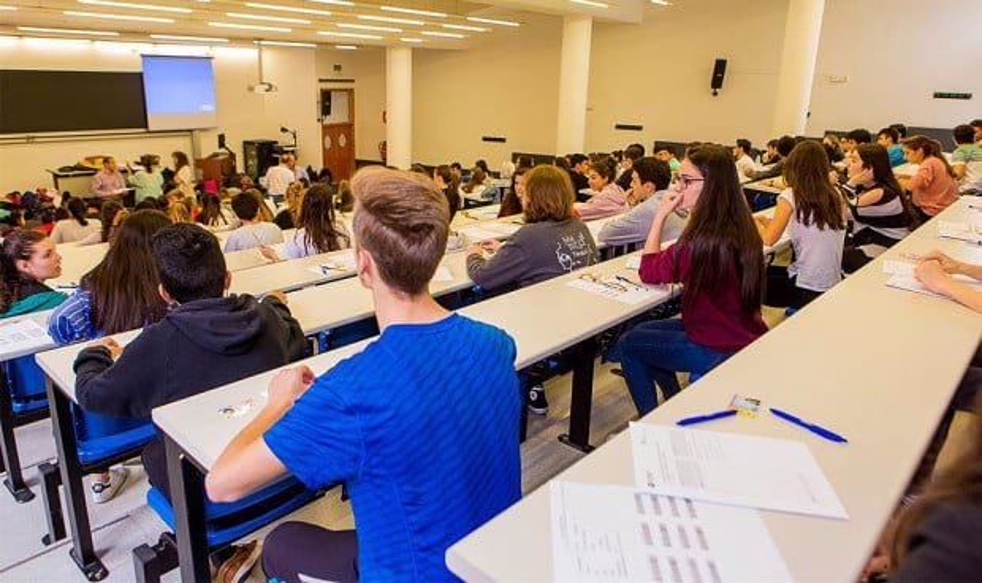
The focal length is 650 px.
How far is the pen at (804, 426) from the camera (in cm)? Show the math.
Edges: (768, 410), (847, 443)
Real size parallel to the image plane ≈ 19.9 cm
Size in pixels = √((847 − 768)² + (443 − 410)²) = 86 px
Distance from the camera = focal length × real size / size in pixels = 650 × 19.9 / 86 = 150.4 cm
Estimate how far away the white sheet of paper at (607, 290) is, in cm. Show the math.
Edges: (572, 280), (650, 298)
Real size parallel to the image plane ≈ 35.0 cm
Size in pixels = √((650 − 572)² + (298 − 280)²) = 80 px
Distance from the camera = focal length × real size / size in pixels = 650 × 35.0 / 80 = 284.4 cm
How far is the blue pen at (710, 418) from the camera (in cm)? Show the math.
Edges: (675, 424), (737, 411)
Real size parallel to the image plane ≈ 15.3 cm
Size in pixels = √((737 − 675)² + (424 − 411)²) = 63 px
Distance from the camera = focal length × real size / size in pixels = 650 × 15.3 / 63 = 157.9 cm
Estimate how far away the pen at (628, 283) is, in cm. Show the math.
Edges: (615, 275), (644, 288)
Real size parallel to the image plane ≈ 14.3 cm
Size in pixels = √((644 − 615)² + (288 − 275)²) = 32 px
Distance from the camera = focal length × real size / size in pixels = 650 × 14.3 / 32 = 290.5 cm
